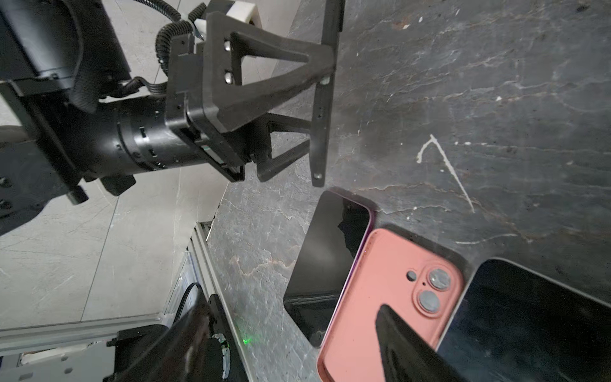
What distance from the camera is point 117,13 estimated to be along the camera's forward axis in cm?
35.2

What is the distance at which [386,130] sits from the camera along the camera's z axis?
22.1 cm

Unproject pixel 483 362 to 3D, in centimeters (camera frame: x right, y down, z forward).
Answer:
(11.8, 9.8, 13.1)

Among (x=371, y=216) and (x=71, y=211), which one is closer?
(x=371, y=216)

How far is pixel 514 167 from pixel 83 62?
28.3 centimetres

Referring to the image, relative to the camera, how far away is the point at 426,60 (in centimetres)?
20.5

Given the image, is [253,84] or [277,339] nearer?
[253,84]

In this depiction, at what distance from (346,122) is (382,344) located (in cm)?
22.6

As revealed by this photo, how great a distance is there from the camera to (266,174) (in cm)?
20.6

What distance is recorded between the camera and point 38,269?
43.1cm

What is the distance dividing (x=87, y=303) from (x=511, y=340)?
0.741 m

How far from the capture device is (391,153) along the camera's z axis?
212 mm

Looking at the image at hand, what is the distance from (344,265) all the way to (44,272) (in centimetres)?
60.8

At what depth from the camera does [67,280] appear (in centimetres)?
46.6

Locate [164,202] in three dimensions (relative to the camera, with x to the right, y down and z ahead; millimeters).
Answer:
(-302, 25, 508)

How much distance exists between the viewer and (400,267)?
180 millimetres

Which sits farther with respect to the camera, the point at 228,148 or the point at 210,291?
the point at 210,291

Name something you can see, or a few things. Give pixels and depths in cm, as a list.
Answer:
- pink case (373, 298): 19.0 cm
- black phone (326, 252): 23.7 cm
